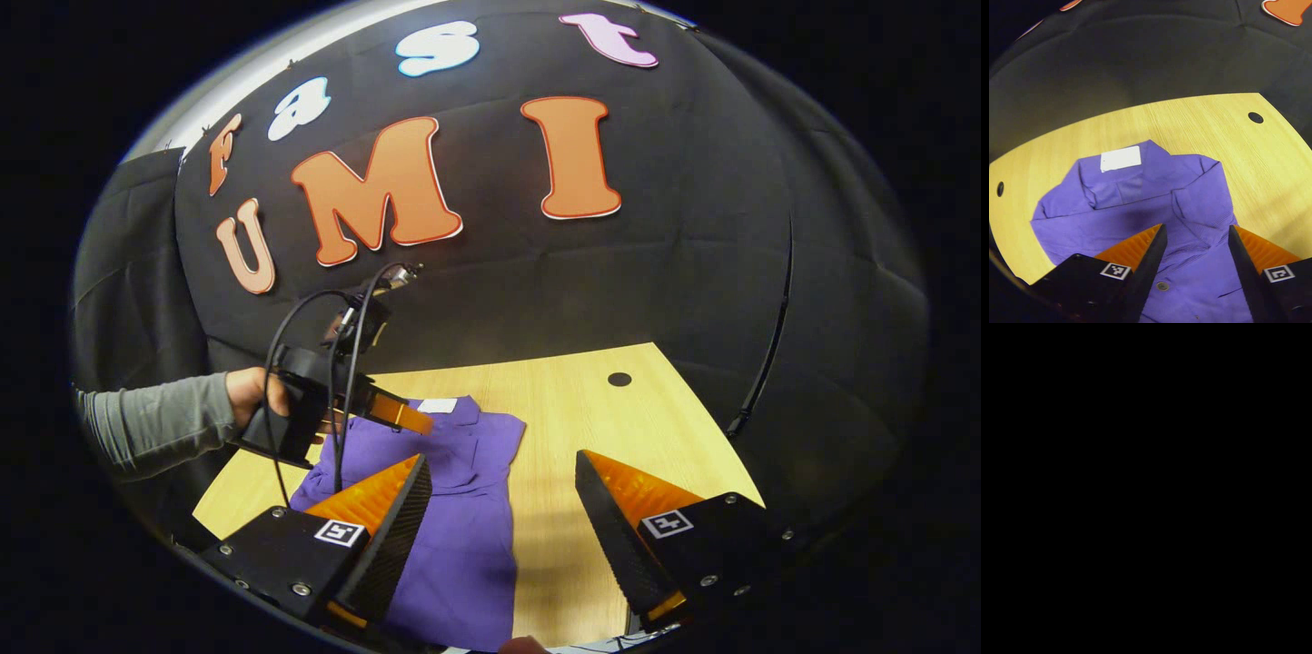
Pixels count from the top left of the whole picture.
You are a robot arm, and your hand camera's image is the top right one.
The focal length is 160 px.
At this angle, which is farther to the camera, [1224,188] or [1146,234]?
[1224,188]

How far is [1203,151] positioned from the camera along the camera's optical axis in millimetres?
345

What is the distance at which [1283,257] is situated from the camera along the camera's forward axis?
60mm

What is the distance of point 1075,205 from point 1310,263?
347 millimetres

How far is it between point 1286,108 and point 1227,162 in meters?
0.409

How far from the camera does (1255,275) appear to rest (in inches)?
2.10

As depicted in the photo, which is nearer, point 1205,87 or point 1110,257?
point 1110,257

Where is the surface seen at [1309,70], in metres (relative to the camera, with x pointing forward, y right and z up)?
(0.247, 0.484, 0.370)

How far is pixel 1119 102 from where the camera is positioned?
1.395 ft

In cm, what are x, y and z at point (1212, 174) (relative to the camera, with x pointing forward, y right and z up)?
(29.4, 11.8, -3.0)

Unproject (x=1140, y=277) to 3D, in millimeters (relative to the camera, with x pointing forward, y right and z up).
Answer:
(67, -12, -70)

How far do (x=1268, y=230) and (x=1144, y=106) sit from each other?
1.576 feet

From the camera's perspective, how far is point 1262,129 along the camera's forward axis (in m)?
0.370

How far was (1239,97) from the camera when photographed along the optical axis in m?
0.455

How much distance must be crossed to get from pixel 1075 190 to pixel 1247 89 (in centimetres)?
61.6

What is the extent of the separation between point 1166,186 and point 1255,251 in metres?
0.226

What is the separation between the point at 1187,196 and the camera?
282mm

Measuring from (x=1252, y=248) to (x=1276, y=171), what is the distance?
0.318m

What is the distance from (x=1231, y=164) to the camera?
0.318m

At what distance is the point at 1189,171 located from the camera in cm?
31.1

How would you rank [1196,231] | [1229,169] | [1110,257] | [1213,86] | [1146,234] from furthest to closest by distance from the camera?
1. [1213,86]
2. [1229,169]
3. [1196,231]
4. [1146,234]
5. [1110,257]

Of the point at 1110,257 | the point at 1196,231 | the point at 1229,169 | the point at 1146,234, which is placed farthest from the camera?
the point at 1229,169

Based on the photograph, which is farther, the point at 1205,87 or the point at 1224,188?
the point at 1205,87
